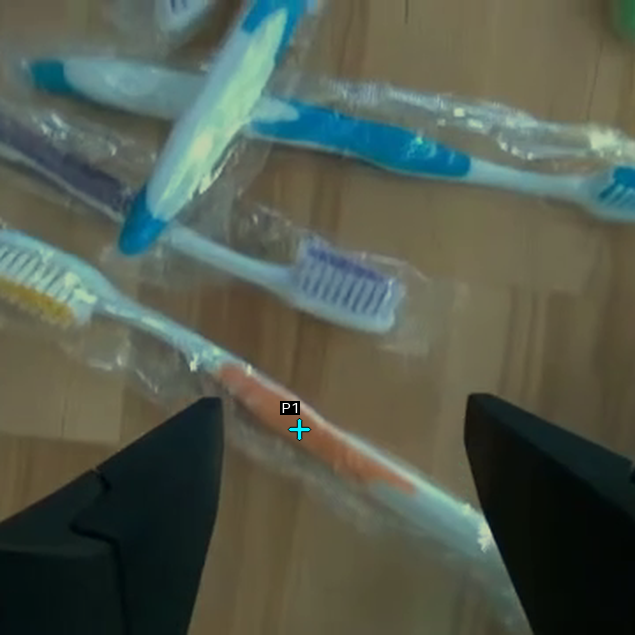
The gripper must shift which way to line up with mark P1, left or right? left
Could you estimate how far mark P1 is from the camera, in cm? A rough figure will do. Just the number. 15
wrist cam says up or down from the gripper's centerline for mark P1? down
